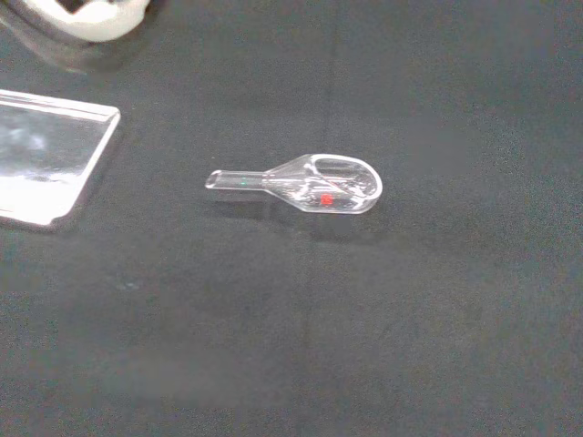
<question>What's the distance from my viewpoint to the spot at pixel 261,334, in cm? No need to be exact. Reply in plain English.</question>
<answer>The spot at pixel 261,334 lies at roughly 29 centimeters from the camera.</answer>
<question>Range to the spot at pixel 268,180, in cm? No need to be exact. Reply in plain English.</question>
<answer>From where the picture was taken, the spot at pixel 268,180 is about 34 centimeters away.</answer>
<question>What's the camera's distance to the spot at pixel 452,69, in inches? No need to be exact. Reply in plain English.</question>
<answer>Relative to the camera, the spot at pixel 452,69 sits at a depth of 18 inches.</answer>
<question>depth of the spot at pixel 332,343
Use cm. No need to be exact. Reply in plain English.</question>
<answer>The estimated depth of the spot at pixel 332,343 from the camera is 29 centimeters.</answer>
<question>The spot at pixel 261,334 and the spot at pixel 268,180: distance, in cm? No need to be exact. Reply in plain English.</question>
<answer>distance from the spot at pixel 261,334 to the spot at pixel 268,180 is roughly 10 centimeters</answer>
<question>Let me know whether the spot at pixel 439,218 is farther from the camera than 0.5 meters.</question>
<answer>nope</answer>
